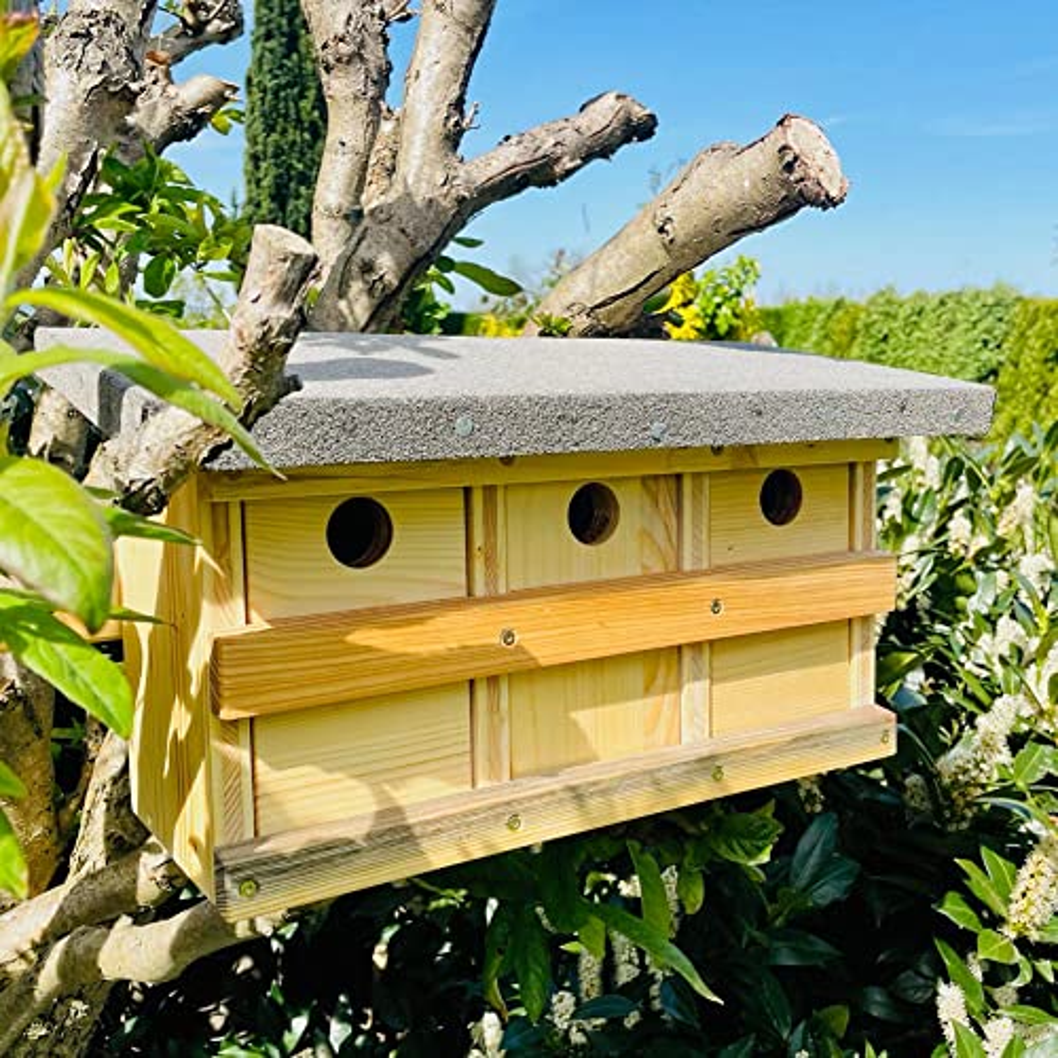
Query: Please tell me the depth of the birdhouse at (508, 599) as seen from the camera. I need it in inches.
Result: 38.6 inches.
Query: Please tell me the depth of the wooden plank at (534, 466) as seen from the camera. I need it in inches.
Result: 38.7 inches.
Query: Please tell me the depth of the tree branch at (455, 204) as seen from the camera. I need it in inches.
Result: 50.8 inches.
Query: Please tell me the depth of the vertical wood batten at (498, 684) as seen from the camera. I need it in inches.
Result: 39.1 inches.
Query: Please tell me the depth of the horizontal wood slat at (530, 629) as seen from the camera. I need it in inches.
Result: 38.8 inches.
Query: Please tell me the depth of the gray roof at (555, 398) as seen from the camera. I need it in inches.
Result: 36.7 inches.
